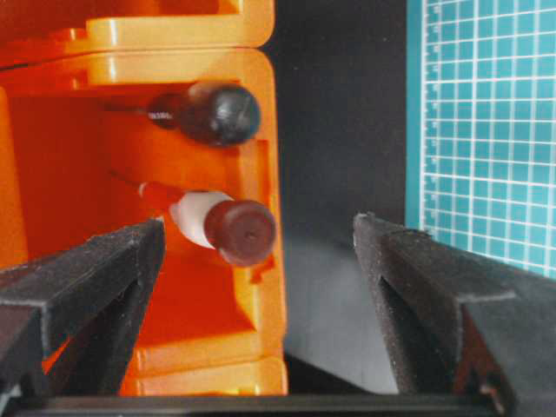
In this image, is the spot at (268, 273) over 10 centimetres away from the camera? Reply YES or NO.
YES
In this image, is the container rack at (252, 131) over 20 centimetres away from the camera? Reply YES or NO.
NO
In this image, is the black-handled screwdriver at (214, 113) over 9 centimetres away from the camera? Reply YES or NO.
YES
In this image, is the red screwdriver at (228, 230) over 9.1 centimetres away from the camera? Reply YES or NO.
YES
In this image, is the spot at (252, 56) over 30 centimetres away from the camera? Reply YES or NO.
NO
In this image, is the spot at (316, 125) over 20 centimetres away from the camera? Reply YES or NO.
YES
